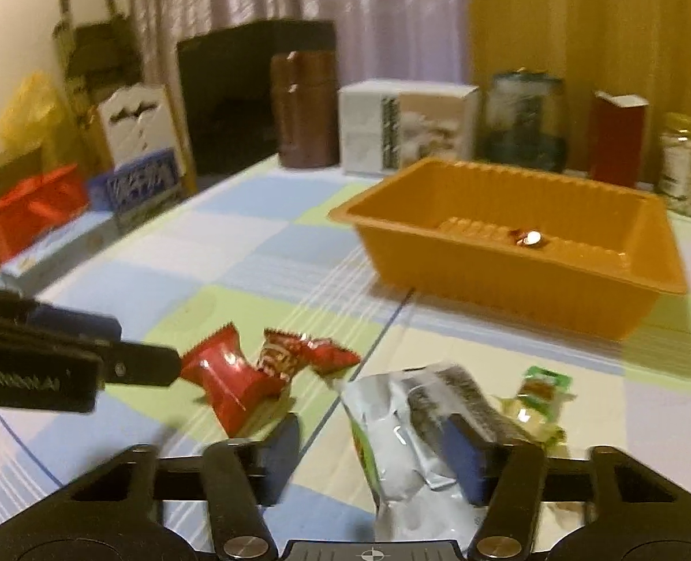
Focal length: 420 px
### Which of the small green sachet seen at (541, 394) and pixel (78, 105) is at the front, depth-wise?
the small green sachet seen at (541, 394)

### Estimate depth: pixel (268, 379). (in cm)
24.3 centimeters

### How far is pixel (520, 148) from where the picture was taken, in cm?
54.0 centimeters

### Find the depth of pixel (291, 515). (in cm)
18.3 centimeters

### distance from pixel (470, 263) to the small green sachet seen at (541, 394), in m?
0.111 meters

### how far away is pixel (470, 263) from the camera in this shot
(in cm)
29.7 centimeters

